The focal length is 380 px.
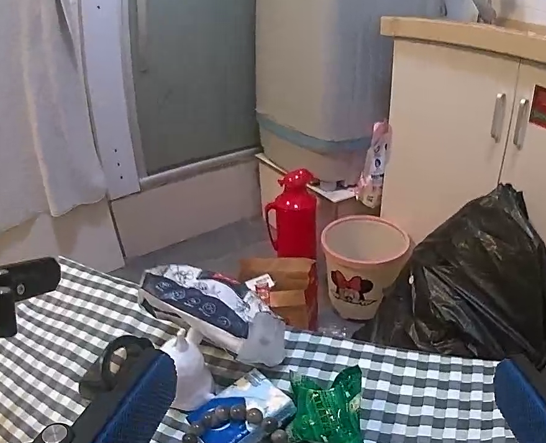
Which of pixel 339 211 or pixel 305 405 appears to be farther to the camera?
pixel 339 211

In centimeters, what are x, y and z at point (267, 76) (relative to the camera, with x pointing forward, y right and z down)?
(122.6, -3.0, -48.6)

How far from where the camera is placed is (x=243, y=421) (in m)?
0.246

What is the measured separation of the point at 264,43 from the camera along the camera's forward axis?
1181 mm

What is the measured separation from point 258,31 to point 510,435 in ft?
4.242

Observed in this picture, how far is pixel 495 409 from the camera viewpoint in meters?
0.244

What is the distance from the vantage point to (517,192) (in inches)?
25.77

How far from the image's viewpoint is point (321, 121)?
1.038 meters

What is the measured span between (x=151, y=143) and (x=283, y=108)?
1.560ft

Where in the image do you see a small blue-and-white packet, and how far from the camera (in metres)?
(260, 395), 0.264 metres

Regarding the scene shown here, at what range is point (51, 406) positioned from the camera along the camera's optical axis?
28.3 cm

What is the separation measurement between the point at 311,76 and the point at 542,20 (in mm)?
712

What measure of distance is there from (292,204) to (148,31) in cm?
74.1

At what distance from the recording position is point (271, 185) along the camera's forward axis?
1.435 m

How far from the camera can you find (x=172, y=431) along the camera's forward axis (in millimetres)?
266

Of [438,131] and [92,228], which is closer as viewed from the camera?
[438,131]

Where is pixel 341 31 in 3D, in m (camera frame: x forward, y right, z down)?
(0.892, 0.159, -0.492)

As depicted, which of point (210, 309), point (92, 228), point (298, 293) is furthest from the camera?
point (92, 228)
